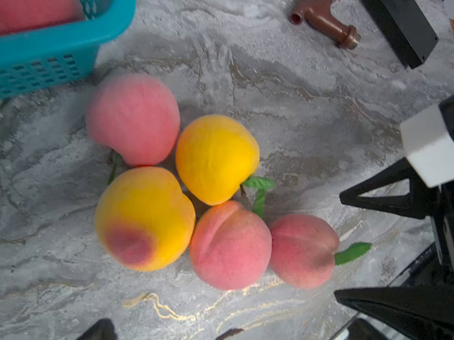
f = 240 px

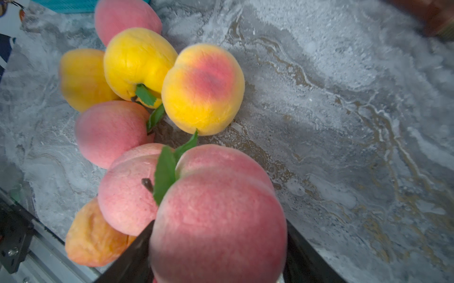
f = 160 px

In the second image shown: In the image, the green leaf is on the left.
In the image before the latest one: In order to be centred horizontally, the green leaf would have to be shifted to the left.
